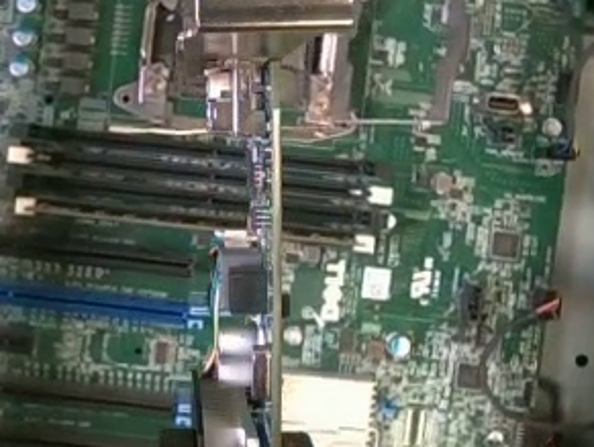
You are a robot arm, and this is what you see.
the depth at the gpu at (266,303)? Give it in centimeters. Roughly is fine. Looks like 15 centimeters.
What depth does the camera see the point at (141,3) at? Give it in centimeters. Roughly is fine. Estimated at 33 centimeters.
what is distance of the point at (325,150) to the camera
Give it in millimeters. Roughly 344 millimeters.
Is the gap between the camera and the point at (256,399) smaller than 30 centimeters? Yes.
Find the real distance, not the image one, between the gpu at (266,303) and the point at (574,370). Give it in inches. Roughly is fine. Straight line: 11 inches.
